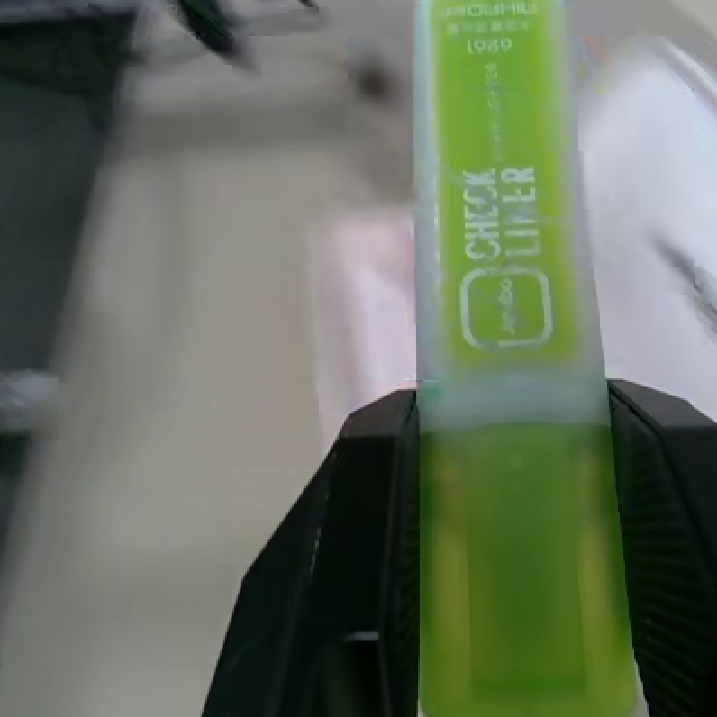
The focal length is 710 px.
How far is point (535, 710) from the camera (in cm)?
8.1
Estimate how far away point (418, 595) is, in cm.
8.3
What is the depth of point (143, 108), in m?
0.41
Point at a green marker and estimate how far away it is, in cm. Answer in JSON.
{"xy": [525, 600], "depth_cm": 8.3}
